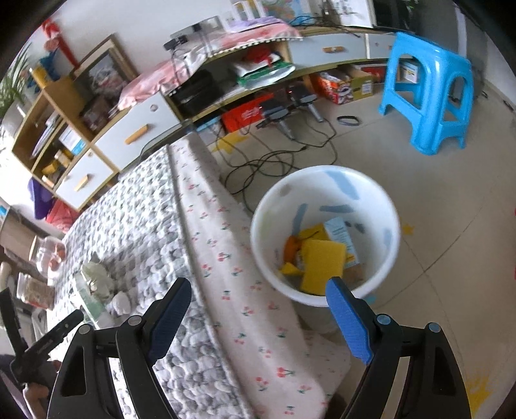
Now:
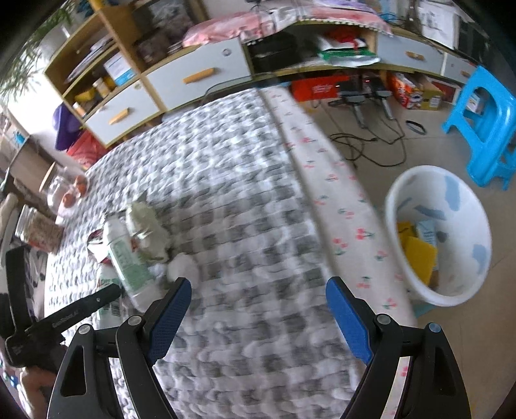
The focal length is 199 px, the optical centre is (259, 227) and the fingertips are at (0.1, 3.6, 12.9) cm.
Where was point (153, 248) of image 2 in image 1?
[101, 291]
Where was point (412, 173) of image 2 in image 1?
[283, 183]
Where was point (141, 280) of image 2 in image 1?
[98, 312]
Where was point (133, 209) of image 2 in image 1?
[84, 267]
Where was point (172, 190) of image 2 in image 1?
[114, 248]
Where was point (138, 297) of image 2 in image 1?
[98, 323]
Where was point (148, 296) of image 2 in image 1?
[105, 322]
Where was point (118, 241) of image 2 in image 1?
[81, 289]
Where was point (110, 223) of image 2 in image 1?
[76, 278]
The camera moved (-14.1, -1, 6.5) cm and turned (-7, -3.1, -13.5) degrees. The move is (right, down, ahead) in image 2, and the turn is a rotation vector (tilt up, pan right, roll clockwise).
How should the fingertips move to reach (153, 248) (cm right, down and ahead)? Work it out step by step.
In image 1: (101, 291)
Lens distortion: too large to triangulate
Estimated depth ≈ 18.4 cm
Right of the camera ≈ -10.9 cm
Down from the camera ≈ 2.2 cm
Offset = (right, down, depth) - fingertips = (-10.9, 2.2, 18.4) - (0.1, 3.6, 12.9) = (-11.0, -1.4, 5.5) cm
Would closing now pinch that exact spot? no
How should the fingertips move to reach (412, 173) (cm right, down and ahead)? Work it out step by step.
In image 1: (283, 183)
Lens distortion: too large to triangulate
Estimated depth ≈ 20.0 cm
Right of the camera ≈ 20.5 cm
Down from the camera ≈ -7.1 cm
Offset = (right, down, depth) - fingertips = (20.5, -7.1, 20.0) - (0.1, 3.6, 12.9) = (20.4, -10.7, 7.1) cm
Would closing now pinch that exact spot? no
